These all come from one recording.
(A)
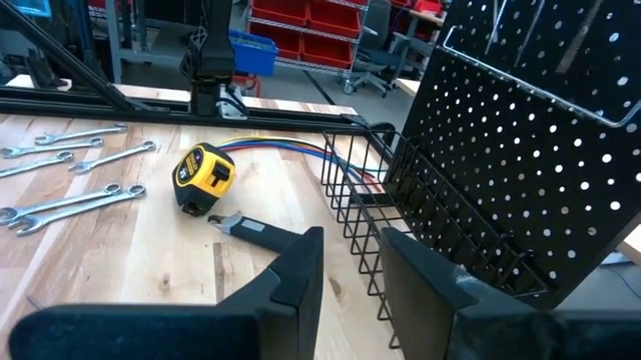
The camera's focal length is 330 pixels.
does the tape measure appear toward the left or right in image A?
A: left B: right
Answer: A: left
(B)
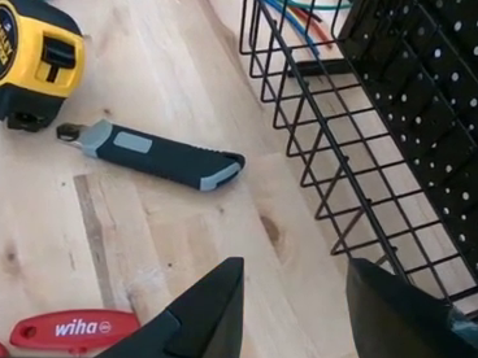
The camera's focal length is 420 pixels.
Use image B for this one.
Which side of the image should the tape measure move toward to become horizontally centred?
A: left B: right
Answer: B: right
